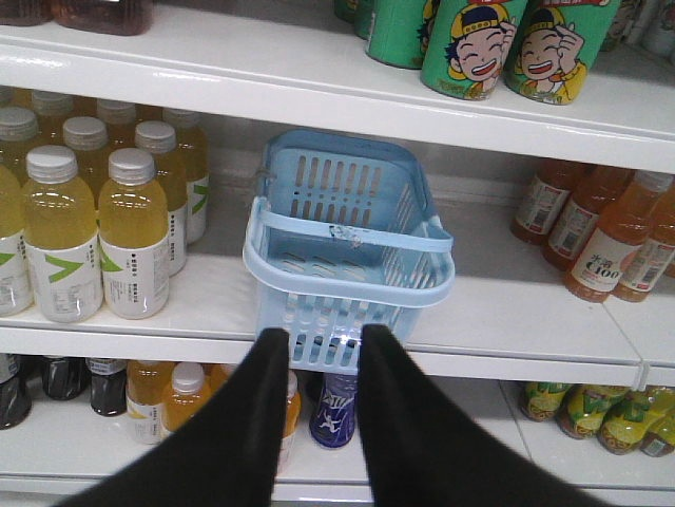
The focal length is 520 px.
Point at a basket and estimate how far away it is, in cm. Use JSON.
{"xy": [338, 311], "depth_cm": 48.5}
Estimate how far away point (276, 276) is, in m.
0.443
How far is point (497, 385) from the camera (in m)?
0.985
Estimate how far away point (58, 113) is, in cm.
55.5
